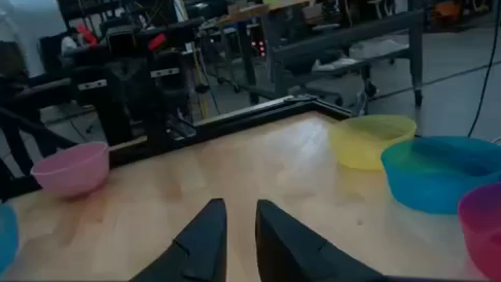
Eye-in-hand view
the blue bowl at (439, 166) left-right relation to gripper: right
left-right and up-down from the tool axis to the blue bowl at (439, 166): right by 279 millimetres, then down by 97 millimetres
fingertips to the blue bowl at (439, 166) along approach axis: 283 millimetres
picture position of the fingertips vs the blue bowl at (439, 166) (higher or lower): lower
